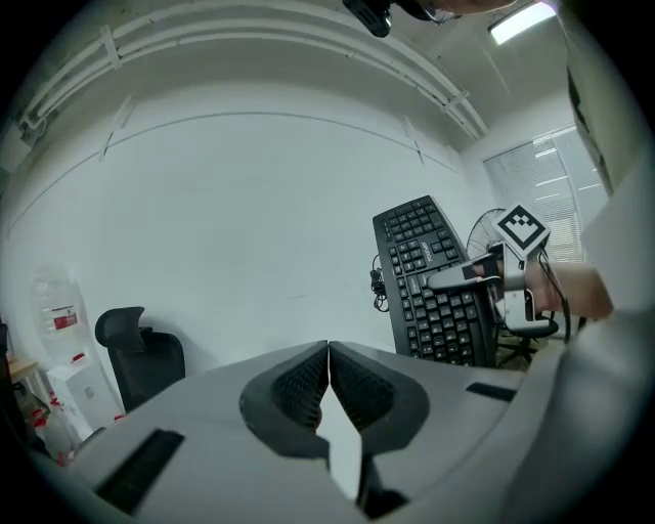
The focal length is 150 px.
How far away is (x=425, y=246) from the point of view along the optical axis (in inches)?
9.87

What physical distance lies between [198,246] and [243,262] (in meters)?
0.212

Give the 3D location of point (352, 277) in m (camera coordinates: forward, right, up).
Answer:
(0.783, 0.130, -0.081)

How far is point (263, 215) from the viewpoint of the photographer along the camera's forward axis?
2.108 feet

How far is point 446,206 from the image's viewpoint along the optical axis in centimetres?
116.3

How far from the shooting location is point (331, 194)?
0.760 m

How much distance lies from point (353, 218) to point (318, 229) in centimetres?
20.9

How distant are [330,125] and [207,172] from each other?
757 mm

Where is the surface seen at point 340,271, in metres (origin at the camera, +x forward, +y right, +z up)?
(0.761, 0.065, -0.048)

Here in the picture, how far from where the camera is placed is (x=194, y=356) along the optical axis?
501mm

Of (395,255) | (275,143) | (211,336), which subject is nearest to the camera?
(395,255)

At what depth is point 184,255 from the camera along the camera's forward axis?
1.697 ft

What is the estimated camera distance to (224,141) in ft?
1.870

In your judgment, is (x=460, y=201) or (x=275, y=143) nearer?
(x=275, y=143)

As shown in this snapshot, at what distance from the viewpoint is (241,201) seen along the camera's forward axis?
1.994 ft

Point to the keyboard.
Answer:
(431, 271)

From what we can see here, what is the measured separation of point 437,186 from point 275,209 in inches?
54.29

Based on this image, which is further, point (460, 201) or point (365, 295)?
point (460, 201)
